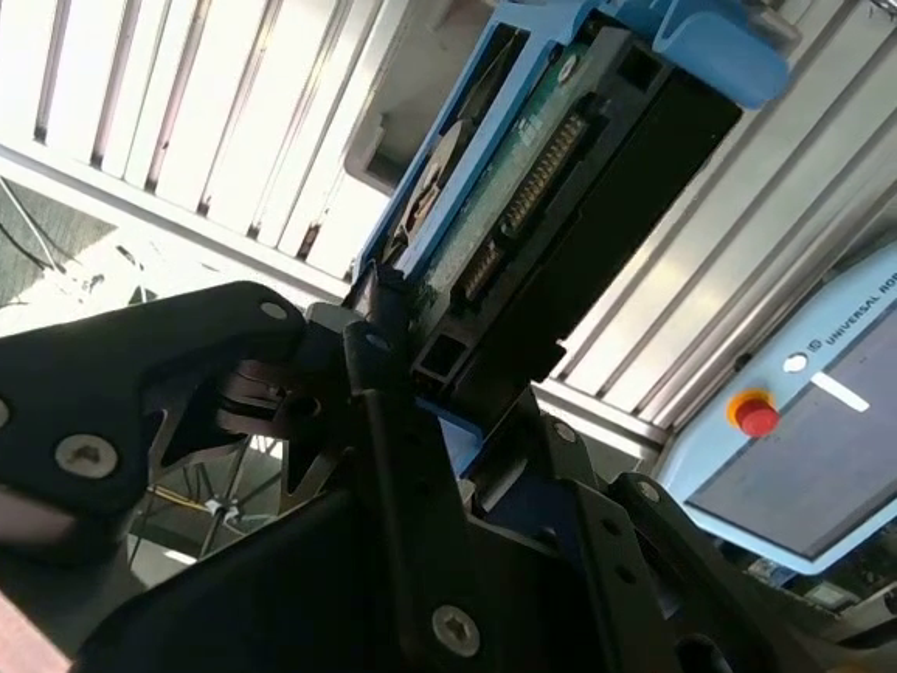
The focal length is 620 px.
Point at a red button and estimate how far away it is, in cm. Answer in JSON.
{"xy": [758, 417], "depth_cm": 47.9}
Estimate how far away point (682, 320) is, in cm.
49.7
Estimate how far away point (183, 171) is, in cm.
44.2
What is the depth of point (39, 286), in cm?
140.1
